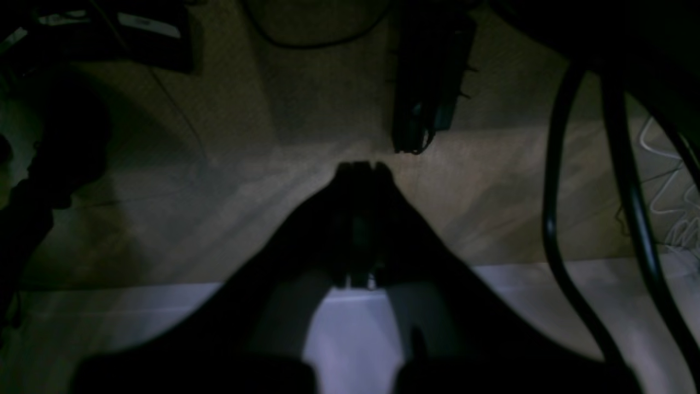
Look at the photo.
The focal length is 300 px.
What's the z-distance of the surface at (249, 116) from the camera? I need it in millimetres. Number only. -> 557
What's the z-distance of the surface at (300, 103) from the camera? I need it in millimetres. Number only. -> 545
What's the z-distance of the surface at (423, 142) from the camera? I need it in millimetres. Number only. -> 611
